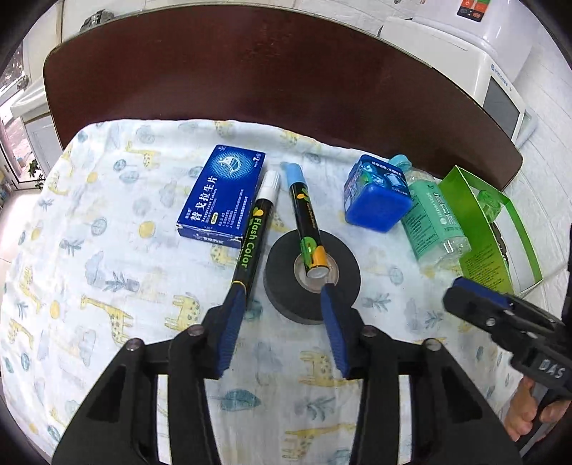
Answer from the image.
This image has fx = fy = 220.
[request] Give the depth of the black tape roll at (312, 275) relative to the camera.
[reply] Maybe 14.0 cm.
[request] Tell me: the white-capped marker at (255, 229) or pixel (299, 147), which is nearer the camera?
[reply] The white-capped marker at (255, 229) sits closer.
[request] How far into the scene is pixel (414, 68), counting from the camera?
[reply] Roughly 15.6 cm.
